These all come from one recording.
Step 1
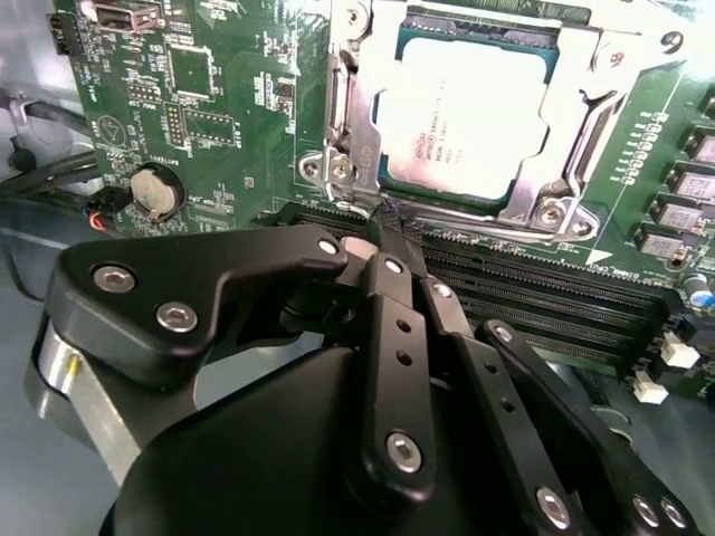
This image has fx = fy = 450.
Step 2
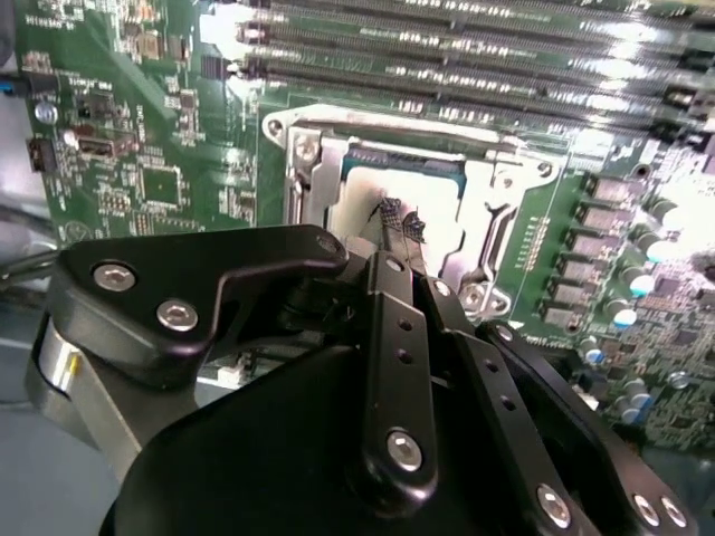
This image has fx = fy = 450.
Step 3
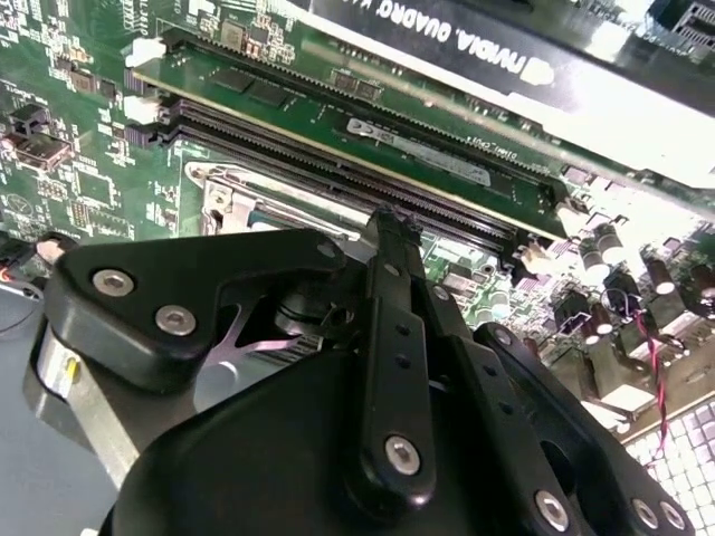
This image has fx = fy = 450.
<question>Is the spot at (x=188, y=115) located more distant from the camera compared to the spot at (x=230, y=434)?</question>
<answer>Yes.</answer>
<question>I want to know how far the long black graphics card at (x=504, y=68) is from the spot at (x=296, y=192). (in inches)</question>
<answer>approx 4.6in</answer>
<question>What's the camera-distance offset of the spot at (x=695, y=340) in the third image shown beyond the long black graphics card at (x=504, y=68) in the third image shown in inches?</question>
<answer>The spot at (x=695, y=340) in the third image shown is 4.0in farther back.</answer>
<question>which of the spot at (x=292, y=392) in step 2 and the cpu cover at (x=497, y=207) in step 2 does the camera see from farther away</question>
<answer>Looks like the cpu cover at (x=497, y=207) in step 2.</answer>
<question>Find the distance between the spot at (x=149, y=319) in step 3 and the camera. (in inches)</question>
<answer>It's roughly 2.7in from the lens.</answer>
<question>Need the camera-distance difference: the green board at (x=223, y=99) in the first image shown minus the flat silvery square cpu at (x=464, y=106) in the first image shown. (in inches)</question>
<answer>Depth difference is 1.1in.</answer>
